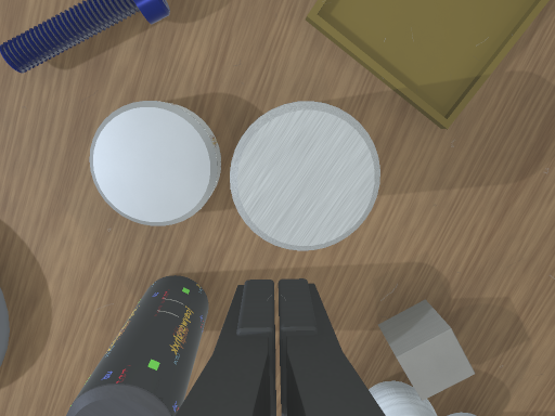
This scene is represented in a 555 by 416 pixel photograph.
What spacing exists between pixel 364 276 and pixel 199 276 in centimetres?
13.7

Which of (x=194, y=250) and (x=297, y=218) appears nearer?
(x=297, y=218)

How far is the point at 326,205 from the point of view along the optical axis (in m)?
0.18

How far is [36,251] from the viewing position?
295mm

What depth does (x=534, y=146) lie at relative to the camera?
291 mm

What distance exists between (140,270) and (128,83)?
0.14 meters

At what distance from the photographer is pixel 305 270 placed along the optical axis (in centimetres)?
30.8

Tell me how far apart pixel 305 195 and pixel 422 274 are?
183 millimetres

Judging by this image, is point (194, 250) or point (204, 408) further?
point (194, 250)

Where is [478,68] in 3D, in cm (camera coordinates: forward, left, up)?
(27.3, -14.7, 10.2)

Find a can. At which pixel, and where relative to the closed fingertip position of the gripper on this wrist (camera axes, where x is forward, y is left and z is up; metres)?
(305,176), offset (0.086, -0.013, 0.042)

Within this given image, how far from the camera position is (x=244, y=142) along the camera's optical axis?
17.5 centimetres

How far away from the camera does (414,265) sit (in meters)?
0.31

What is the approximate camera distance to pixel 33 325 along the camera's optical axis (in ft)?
1.02

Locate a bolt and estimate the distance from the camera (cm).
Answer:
(75, 29), 23.4 cm

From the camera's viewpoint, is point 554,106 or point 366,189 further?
point 554,106

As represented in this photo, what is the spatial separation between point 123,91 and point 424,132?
0.741 ft

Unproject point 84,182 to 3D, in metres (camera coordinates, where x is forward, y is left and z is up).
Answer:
(0.283, 0.147, 0.019)

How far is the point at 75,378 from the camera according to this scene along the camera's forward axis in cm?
32.3

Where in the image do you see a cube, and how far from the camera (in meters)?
(426, 349), 0.278 meters
